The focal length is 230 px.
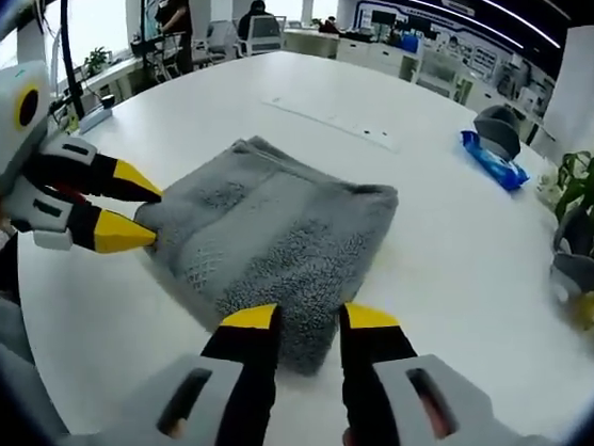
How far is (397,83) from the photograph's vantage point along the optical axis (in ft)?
2.026

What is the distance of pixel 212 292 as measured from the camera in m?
0.127

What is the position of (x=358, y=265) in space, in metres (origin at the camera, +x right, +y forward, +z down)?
(0.038, 0.135, 0.026)

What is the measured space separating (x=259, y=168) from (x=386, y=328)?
16.9cm

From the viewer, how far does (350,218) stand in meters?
0.160

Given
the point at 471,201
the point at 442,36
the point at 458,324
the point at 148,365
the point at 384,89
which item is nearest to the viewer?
the point at 148,365

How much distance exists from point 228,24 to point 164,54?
157.6cm

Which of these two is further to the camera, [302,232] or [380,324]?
[302,232]

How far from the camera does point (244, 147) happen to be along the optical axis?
21.9 centimetres

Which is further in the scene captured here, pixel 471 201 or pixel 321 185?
pixel 471 201

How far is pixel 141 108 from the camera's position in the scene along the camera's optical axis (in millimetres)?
415

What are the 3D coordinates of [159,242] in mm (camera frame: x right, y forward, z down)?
(-103, 146, 17)

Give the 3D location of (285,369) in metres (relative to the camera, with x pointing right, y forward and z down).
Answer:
(-0.009, 0.134, 0.103)

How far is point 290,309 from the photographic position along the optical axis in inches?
4.64

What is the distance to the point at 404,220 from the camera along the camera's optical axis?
0.738ft

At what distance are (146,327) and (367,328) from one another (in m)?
0.167

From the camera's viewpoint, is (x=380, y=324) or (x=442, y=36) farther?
(x=442, y=36)

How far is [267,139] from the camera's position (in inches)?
12.16

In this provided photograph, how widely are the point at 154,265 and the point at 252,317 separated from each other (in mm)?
137

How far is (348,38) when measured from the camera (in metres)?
1.950

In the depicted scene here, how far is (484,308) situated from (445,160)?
0.847 ft

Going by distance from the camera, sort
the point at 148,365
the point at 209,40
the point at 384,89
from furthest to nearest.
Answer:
the point at 209,40 → the point at 384,89 → the point at 148,365

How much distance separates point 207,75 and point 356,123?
0.543 m
